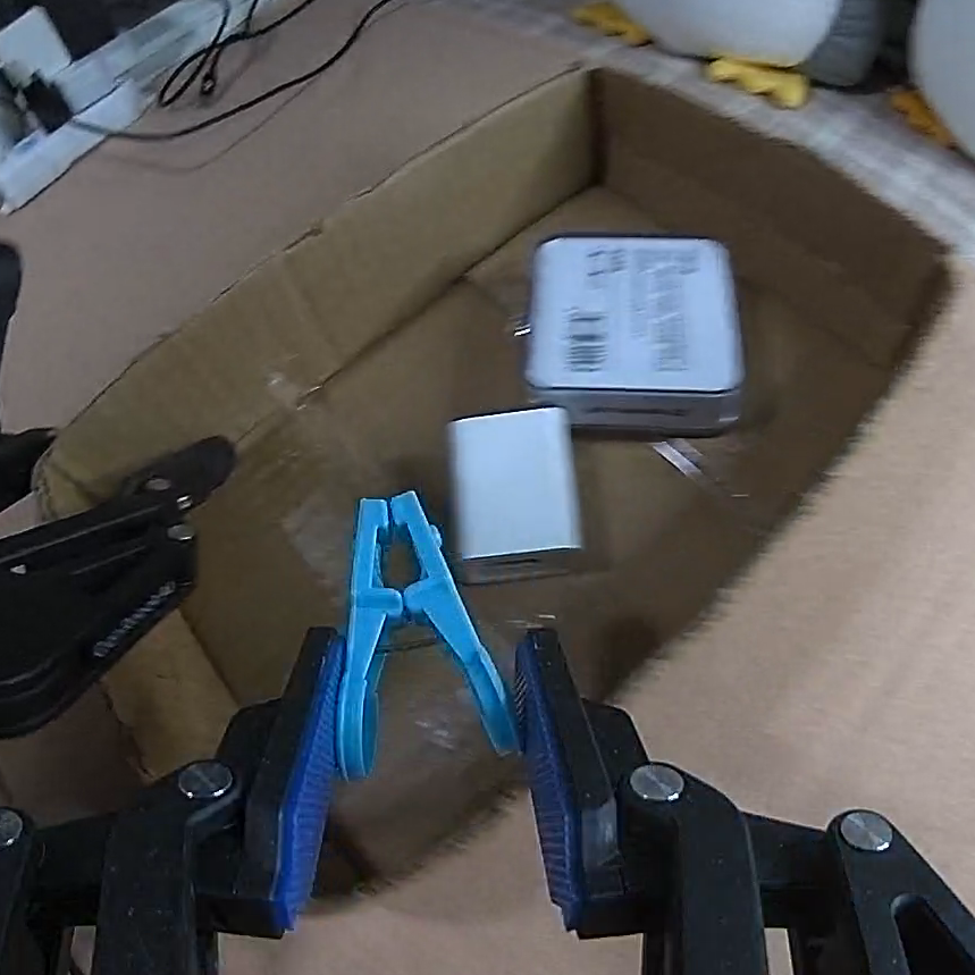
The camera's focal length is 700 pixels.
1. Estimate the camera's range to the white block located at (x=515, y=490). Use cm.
Roughly 20.4 cm
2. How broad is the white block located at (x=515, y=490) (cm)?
Roughly 3.8 cm
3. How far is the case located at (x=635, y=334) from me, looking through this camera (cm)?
Roughly 21.4 cm
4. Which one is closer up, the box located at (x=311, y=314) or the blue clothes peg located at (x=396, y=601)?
The blue clothes peg
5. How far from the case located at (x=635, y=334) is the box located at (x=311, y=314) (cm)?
Roughly 11.4 cm
